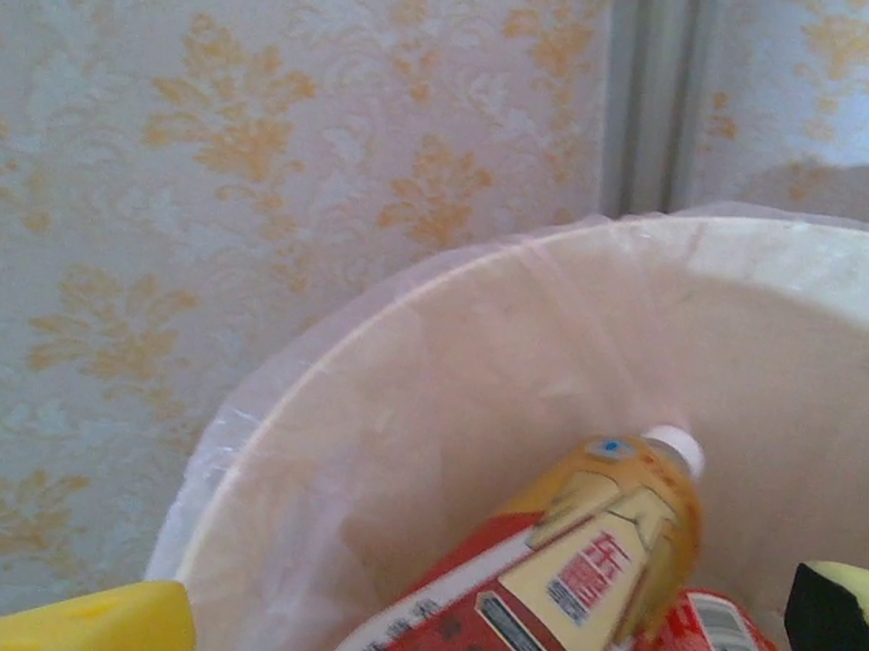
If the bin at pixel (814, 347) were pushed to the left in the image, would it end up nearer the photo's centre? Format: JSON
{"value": "yes"}
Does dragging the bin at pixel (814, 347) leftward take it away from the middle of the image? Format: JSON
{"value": "no"}
